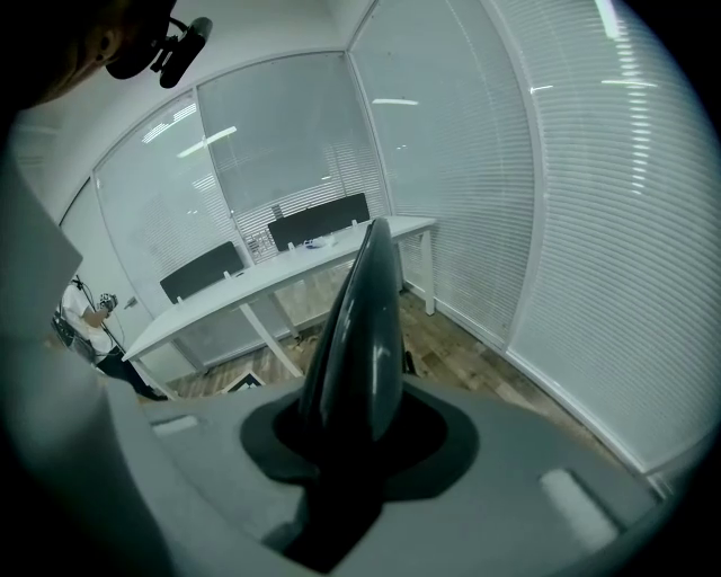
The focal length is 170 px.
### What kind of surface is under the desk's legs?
a wood-look floor

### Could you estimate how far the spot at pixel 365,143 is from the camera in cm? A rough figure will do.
117 centimetres.

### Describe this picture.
A fisheye view from a gripper shows an office room with blinds behind glass walls, a long desk with dark panels, a wooden floor and a person at the left.

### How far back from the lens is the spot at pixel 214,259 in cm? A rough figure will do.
106 centimetres.

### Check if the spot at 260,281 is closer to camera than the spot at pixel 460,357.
Yes.

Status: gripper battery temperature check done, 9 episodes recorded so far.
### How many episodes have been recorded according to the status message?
The status message says 9 episodes have been recorded.

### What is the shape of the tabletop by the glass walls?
long and rectangular

